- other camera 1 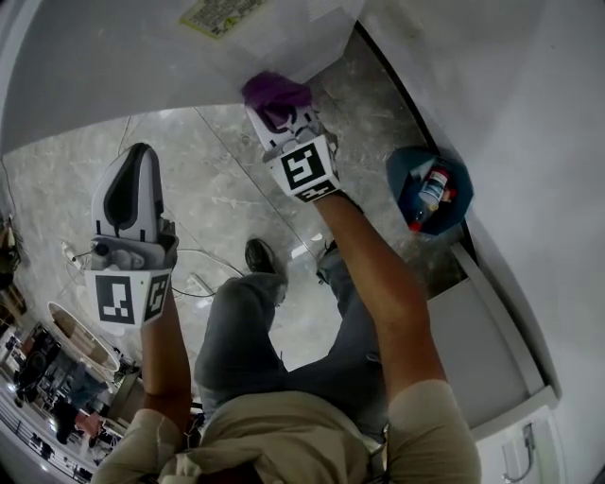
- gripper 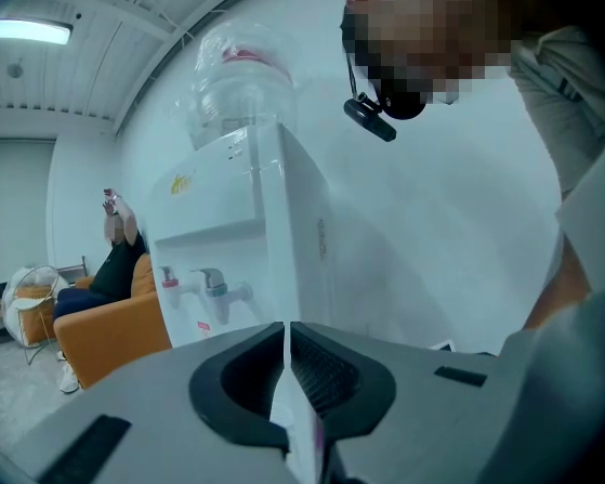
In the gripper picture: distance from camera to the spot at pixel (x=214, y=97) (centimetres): 20.4
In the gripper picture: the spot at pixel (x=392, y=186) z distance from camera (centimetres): 42.1
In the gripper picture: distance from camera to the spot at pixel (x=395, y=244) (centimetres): 43.9
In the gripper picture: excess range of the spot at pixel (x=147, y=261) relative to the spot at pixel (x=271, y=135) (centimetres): 49.3
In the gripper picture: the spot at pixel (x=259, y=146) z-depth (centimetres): 14.6
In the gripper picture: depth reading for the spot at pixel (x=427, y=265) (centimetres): 41.3
